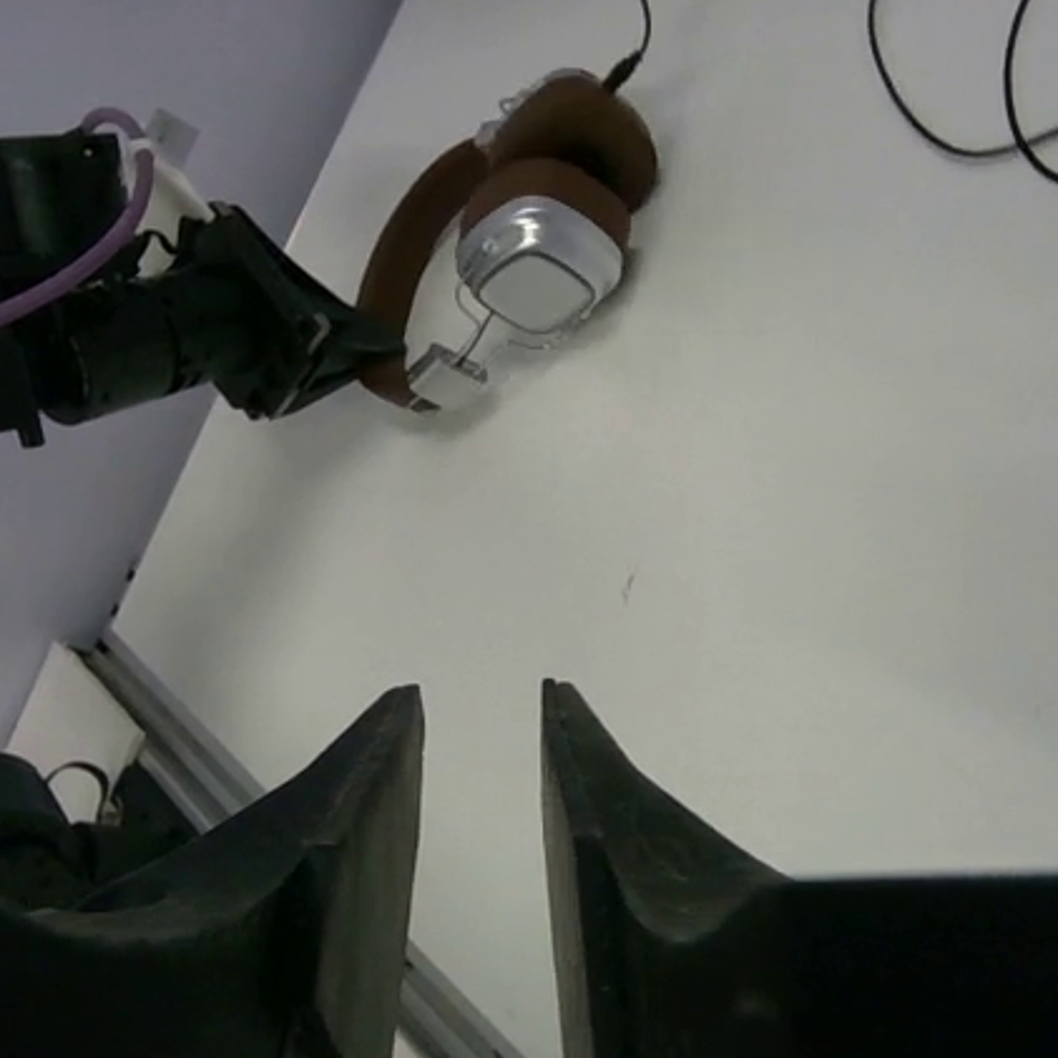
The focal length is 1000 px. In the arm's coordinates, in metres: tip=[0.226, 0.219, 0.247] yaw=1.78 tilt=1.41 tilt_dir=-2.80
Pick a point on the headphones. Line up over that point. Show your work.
Headphones: pixel (551, 179)
Where the gripper would land: (979, 899)
Gap right in the image ≈ -0.083 m
Gap up in the image ≈ 0.302 m
Image right, in the arm's axes = (cos(yaw), sin(yaw)) = (cos(1.78), sin(1.78)) = (-0.208, 0.978)
Image up, in the arm's axes = (-sin(yaw), cos(yaw)) = (-0.978, -0.208)
Move = gap right * image right + gap up * image up = -0.083 * (-0.208, 0.978) + 0.302 * (-0.978, -0.208) = (-0.278, -0.144) m
Target = tip + move = (0.226, 0.219) + (-0.278, -0.144) = (-0.052, 0.075) m
Distance to move = sqrt((-0.278)^2 + (-0.144)^2) = 0.313 m
Already lined up (within 0.02 m)? 0.313 >= 0.02, so no
